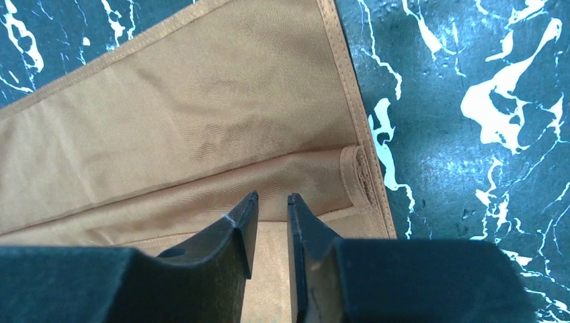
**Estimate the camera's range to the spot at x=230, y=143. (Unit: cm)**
I'd estimate 19.1 centimeters.

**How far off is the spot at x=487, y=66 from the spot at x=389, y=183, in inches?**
2.9 inches or so.

